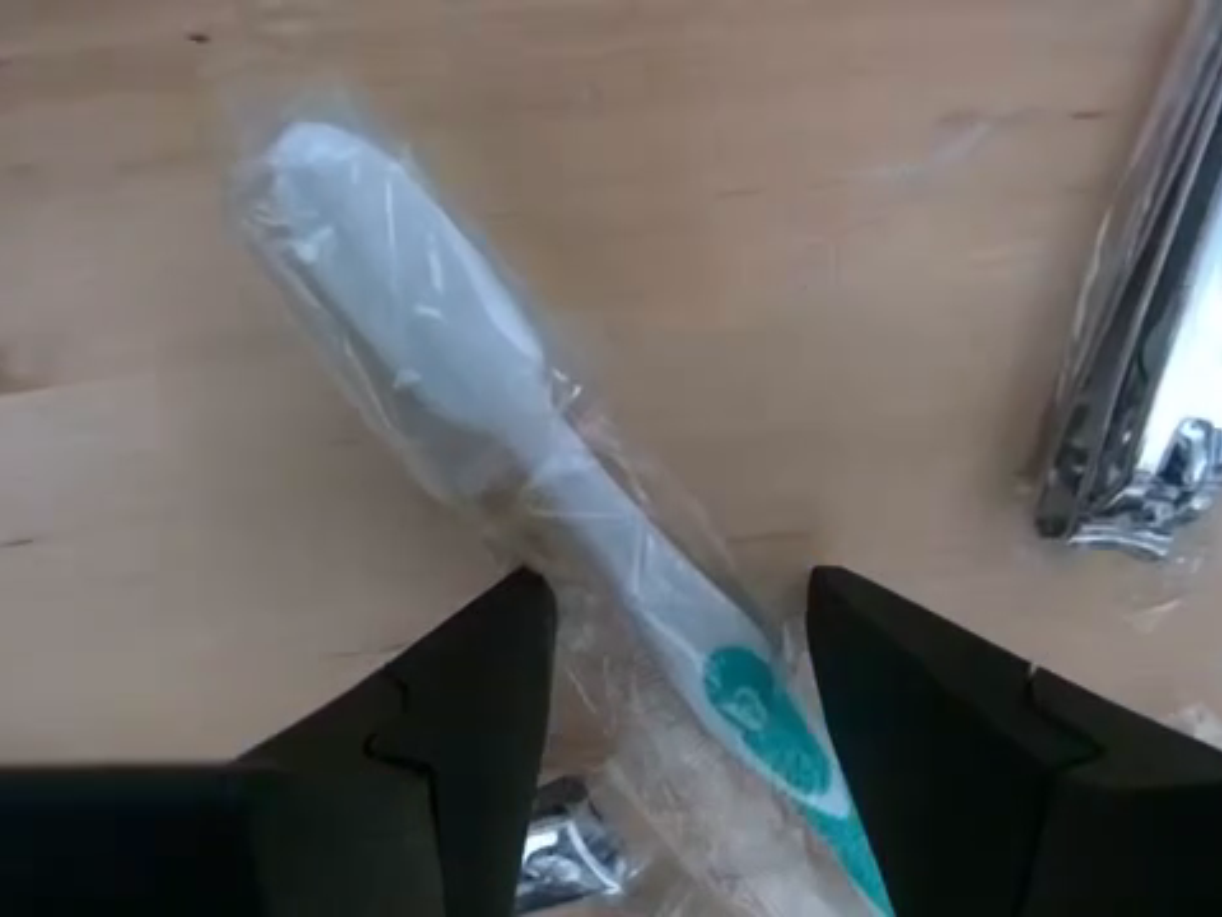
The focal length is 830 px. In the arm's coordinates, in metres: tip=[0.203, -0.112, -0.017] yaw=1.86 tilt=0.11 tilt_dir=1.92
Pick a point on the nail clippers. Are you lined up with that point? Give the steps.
Nail clippers: at (1215, 281)
Where the gripper would land: (686, 609)
Gap right in the picture ≈ 0.058 m
Gap up in the picture ≈ 0.043 m
Picture right, in the arm's axes = (cos(yaw), sin(yaw)) = (cos(1.86), sin(1.86)) = (-0.285, 0.958)
Picture up, in the arm's axes = (-sin(yaw), cos(yaw)) = (-0.958, -0.285)
Move = gap right · picture right + gap up · picture up = 0.058 · (-0.285, 0.958) + 0.043 · (-0.958, -0.285) = (-0.058, 0.043) m
Target = tip + move = (0.203, -0.112) + (-0.058, 0.043) = (0.145, -0.069) m
Distance to move = √((-0.058)² + 0.043²) = 0.072 m
Lined up (within 0.02 m)? 0.072 ≥ 0.02, so no
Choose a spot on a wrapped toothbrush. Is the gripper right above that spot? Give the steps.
Wrapped toothbrush: at (515, 485)
Where the gripper would land: (686, 609)
Gap right in the picture ≈ -0.021 m
Gap up in the picture ≈ 0.020 m
Picture right, in the arm's axes = (cos(yaw), sin(yaw)) = (cos(1.86), sin(1.86)) = (-0.285, 0.958)
Picture up, in the arm's axes = (-sin(yaw), cos(yaw)) = (-0.958, -0.285)
Move = gap right · picture right + gap up · picture up = -0.021 · (-0.285, 0.958) + 0.020 · (-0.958, -0.285) = (-0.013, -0.026) m
Target = tip + move = (0.203, -0.112) + (-0.013, -0.026) = (0.190, -0.138) m
Distance to move = √((-0.013)² + (-0.026)²) = 0.029 m
Lined up (within 0.02 m)? 0.029 ≥ 0.02, so no
